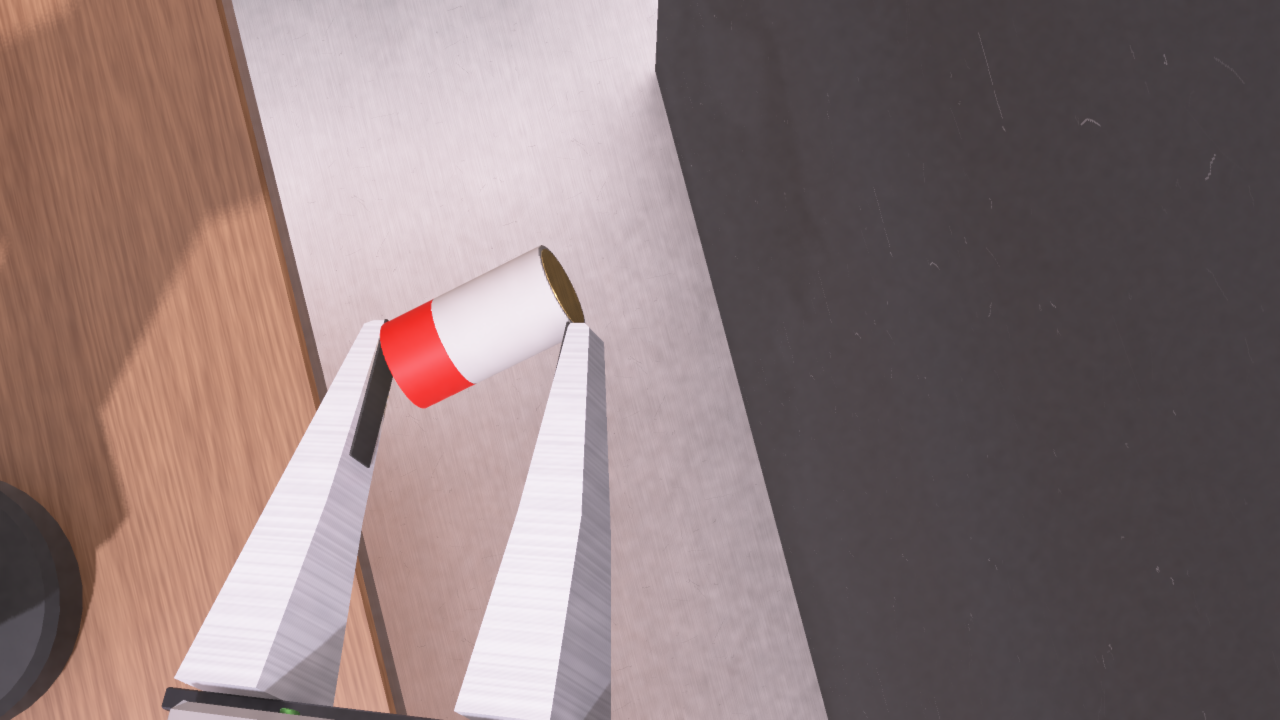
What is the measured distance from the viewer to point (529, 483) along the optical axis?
0.47 meters

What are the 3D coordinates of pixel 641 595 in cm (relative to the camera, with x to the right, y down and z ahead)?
(0.1, 20.4, 161.8)

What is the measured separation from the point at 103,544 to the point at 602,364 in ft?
0.89

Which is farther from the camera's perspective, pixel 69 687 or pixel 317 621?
pixel 69 687

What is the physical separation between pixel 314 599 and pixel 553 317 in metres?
0.10

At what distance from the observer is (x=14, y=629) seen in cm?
64.1

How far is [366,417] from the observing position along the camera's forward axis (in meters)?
0.51

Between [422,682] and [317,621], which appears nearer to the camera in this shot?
[317,621]

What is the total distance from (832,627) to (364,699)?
720 millimetres

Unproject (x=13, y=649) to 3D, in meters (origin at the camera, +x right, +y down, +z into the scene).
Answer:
(-0.215, 0.099, 0.641)

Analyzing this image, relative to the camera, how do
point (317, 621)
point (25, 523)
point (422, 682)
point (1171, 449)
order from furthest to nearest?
1. point (422, 682)
2. point (25, 523)
3. point (317, 621)
4. point (1171, 449)

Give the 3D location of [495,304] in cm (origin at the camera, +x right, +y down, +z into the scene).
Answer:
(-3.8, -1.5, 49.3)

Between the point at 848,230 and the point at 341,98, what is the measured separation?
37.06 inches

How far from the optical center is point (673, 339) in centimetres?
163.9

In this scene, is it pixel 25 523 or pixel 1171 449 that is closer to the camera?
pixel 1171 449

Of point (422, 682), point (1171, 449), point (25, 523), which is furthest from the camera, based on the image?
point (422, 682)

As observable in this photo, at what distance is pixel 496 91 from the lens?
1.66 meters

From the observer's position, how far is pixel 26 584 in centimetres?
64.3

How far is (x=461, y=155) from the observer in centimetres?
165.4

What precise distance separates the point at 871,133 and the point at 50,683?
0.36 m

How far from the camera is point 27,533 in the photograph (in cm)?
64.5

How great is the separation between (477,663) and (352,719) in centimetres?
4.2

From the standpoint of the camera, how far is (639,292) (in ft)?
5.39
